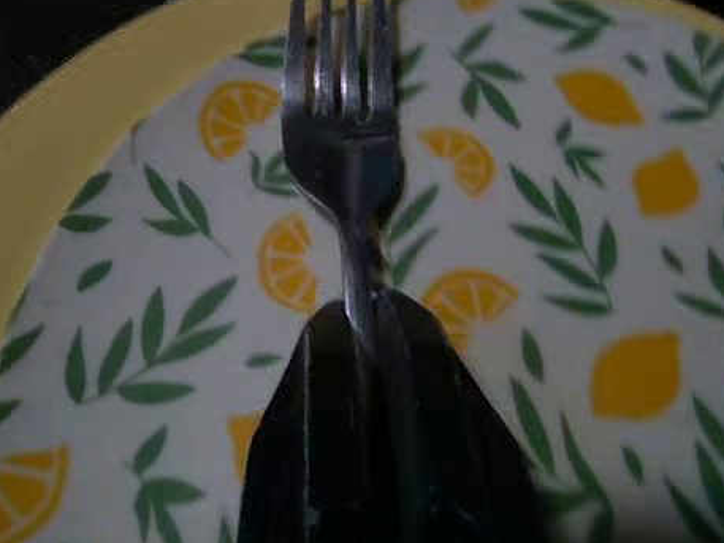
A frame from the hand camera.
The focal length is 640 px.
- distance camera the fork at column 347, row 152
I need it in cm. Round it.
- Its depth is about 11 centimeters.
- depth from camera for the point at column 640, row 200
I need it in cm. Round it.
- Somewhere near 13 centimeters.
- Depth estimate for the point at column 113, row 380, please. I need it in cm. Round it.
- 10 centimeters or so.
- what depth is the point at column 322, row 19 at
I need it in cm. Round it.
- The point at column 322, row 19 sits about 13 centimeters away.
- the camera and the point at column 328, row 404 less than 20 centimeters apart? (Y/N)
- Y
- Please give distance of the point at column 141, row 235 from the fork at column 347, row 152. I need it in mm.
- It's about 40 millimeters.
